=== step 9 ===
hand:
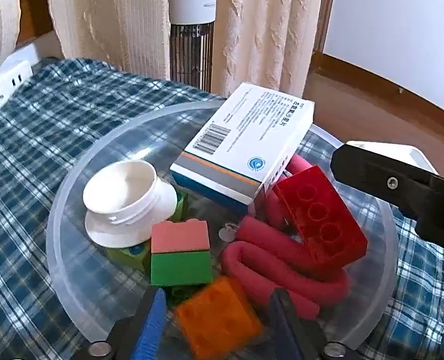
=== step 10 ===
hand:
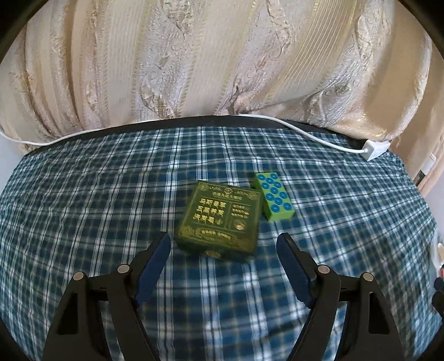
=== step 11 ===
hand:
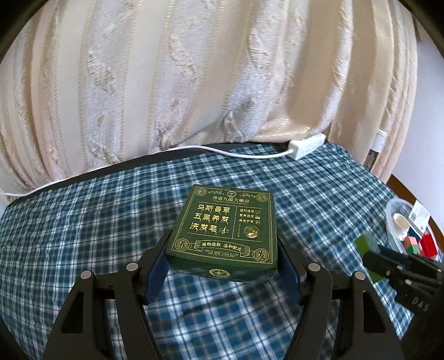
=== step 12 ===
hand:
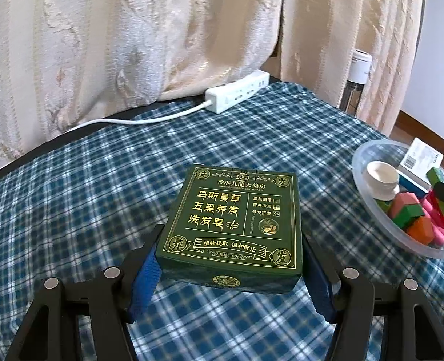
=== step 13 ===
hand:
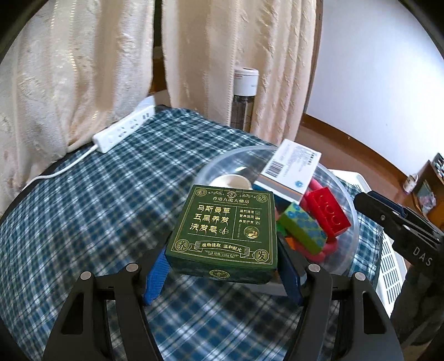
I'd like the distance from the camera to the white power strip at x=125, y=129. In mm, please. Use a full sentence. From the lens, the white power strip at x=125, y=129 is about 343mm away.
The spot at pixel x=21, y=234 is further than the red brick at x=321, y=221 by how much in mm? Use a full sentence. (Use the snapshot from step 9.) The range offset of the spot at pixel x=21, y=234 beyond the red brick at x=321, y=221 is 25mm.
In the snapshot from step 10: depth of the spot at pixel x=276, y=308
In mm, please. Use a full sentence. The distance between the camera and the spot at pixel x=276, y=308 comes out to 116mm.
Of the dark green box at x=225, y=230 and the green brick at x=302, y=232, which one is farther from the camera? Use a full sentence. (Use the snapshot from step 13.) Ranking the green brick at x=302, y=232 and the dark green box at x=225, y=230 by depth, the farther comes out as the green brick.
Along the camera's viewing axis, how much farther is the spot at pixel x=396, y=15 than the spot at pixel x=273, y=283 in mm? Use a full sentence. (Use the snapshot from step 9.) The spot at pixel x=396, y=15 sits deeper in the scene than the spot at pixel x=273, y=283, by 1540mm.
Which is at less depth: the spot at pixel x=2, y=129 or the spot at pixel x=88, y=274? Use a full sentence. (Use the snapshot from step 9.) Of the spot at pixel x=2, y=129 and the spot at pixel x=88, y=274, the lower depth value goes to the spot at pixel x=88, y=274.
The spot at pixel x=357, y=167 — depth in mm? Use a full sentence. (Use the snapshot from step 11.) The depth of the spot at pixel x=357, y=167 is 400mm.
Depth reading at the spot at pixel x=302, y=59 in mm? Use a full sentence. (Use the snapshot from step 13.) The depth of the spot at pixel x=302, y=59 is 864mm.
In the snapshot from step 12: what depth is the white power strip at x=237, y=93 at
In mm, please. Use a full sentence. The distance between the camera and the white power strip at x=237, y=93 comes out to 427mm.
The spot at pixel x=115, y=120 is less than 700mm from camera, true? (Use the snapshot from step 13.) yes
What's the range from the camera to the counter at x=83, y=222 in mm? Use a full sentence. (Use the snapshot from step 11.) The counter at x=83, y=222 appears at a camera distance of 223mm.
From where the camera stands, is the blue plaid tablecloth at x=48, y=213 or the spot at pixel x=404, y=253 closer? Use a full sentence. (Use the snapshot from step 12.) The blue plaid tablecloth at x=48, y=213 and the spot at pixel x=404, y=253 differ in depth, and the closer of them is the spot at pixel x=404, y=253.
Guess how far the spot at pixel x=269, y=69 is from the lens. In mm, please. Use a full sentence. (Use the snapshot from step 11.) Along the camera's viewing axis, the spot at pixel x=269, y=69 is 266mm out.
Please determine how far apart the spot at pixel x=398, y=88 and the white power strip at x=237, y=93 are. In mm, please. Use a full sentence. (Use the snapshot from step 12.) From the spot at pixel x=398, y=88 to the white power strip at x=237, y=93 it is 1259mm.
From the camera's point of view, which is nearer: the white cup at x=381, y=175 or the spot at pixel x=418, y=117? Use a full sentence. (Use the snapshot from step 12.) Comparing the white cup at x=381, y=175 with the spot at pixel x=418, y=117, the nearer to the camera is the white cup at x=381, y=175.
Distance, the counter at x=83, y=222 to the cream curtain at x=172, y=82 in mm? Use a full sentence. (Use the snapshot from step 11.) The distance separating the counter at x=83, y=222 and the cream curtain at x=172, y=82 is roughly 316mm.
